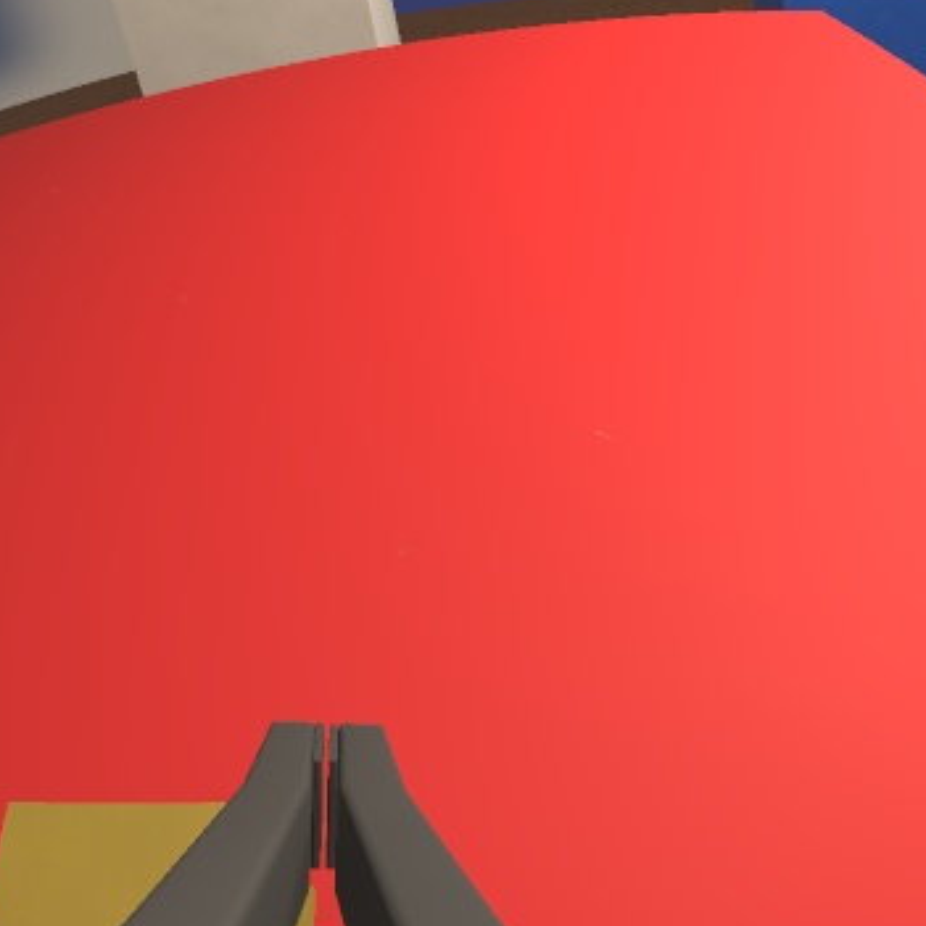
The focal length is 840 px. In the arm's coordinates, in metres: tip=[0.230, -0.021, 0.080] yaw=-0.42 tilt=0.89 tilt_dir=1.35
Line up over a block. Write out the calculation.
Block: at (83, 900)
Going straight down, the gripper lands at: (398, 908)
Error right in the image: about -0.055 m
Error up in the image: about -0.017 m
Image right, in the arm's axes = (cos(yaw), sin(yaw)) = (cos(-0.42), sin(-0.42)) = (0.913, -0.408)
Image up, in the arm's axes = (-sin(yaw), cos(yaw)) = (0.408, 0.913)
Move = error right * image right + error up * image up = -0.055 * (0.913, -0.408) + (-0.017) * (0.408, 0.913) = (-0.057, 0.007) m
Goal = tip + move = (0.230, -0.021) + (-0.057, 0.007) = (0.173, -0.014) m
Length of the move = sqrt((-0.057)^2 + 0.007^2) = 0.057 m
Lined up before moving (within 0.02 m)? 0.057 >= 0.02, so no
